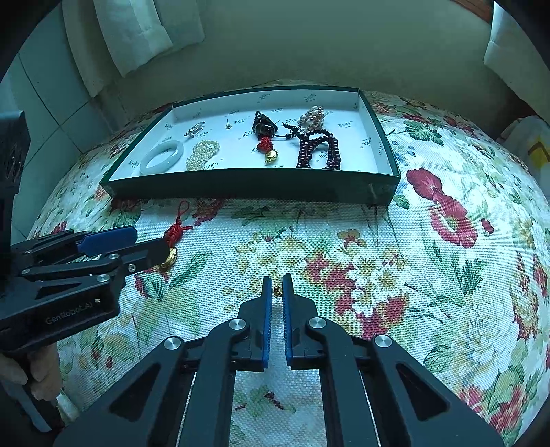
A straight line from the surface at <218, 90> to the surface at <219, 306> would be 58.0 centimeters long.
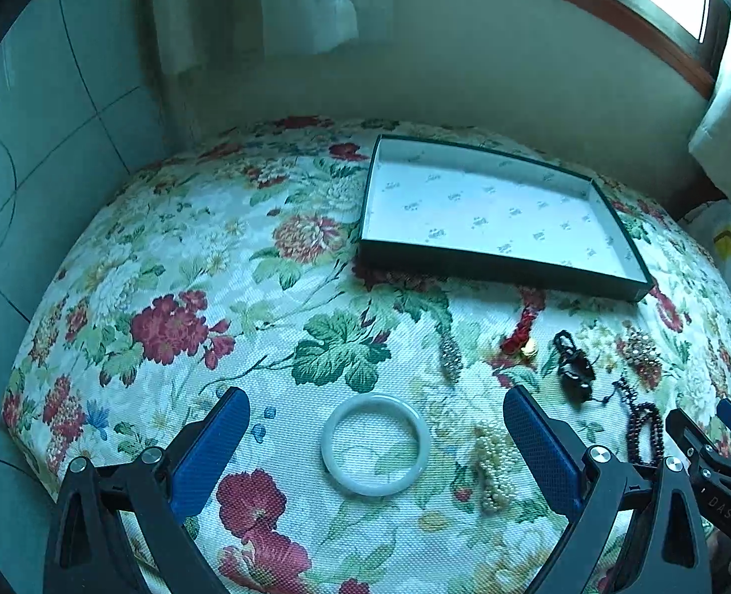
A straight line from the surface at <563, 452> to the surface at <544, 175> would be 42.1 centimeters long.
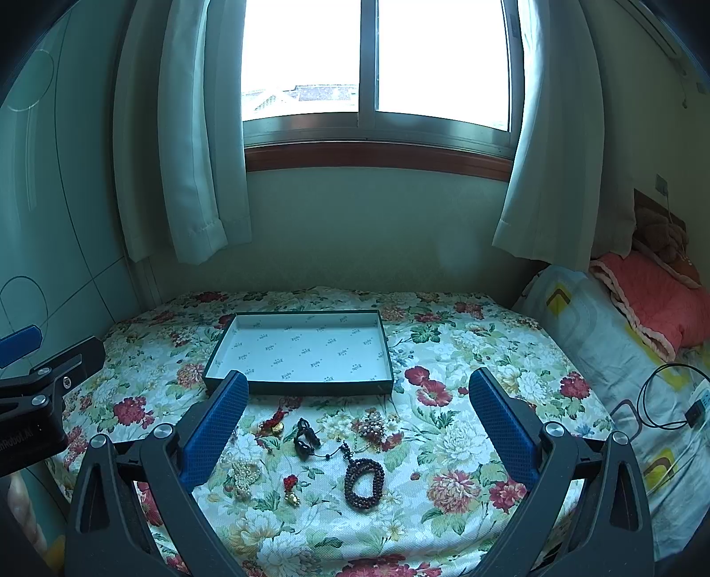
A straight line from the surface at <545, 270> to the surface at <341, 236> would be 63.9 centimeters long.
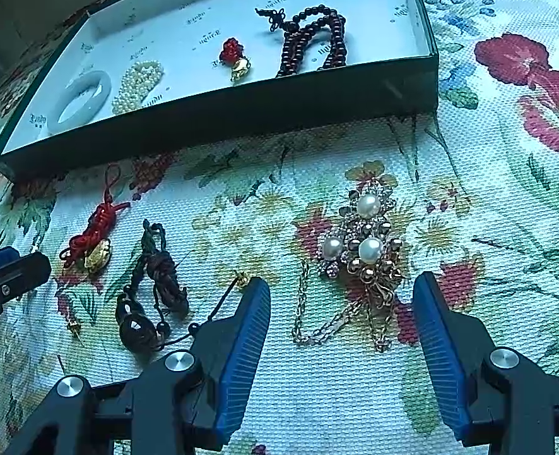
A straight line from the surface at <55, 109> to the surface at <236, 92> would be 22.4 centimeters long.
